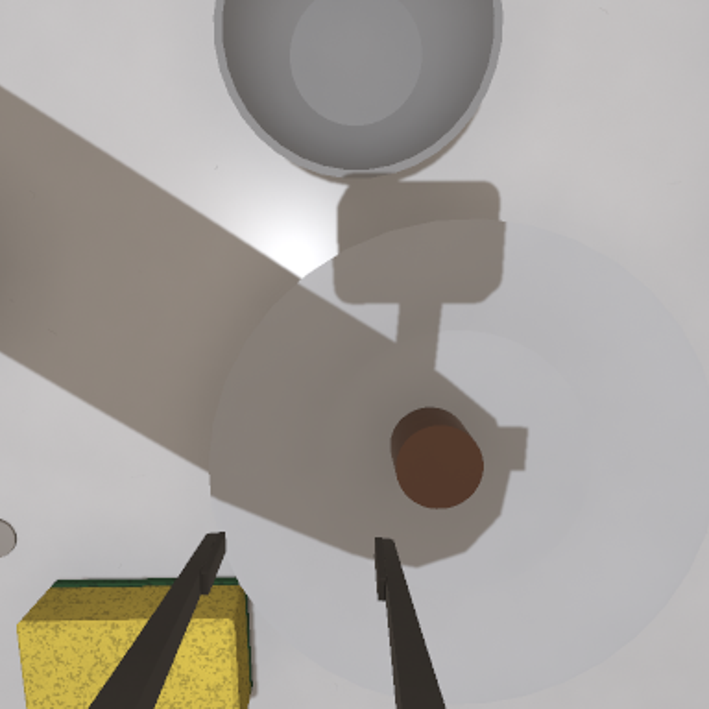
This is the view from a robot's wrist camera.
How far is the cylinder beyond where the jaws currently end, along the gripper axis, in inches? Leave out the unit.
3.6
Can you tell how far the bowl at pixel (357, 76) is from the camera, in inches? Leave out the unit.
9.1
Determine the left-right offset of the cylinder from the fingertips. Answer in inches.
right: 1.8
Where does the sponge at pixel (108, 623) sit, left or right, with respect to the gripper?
left
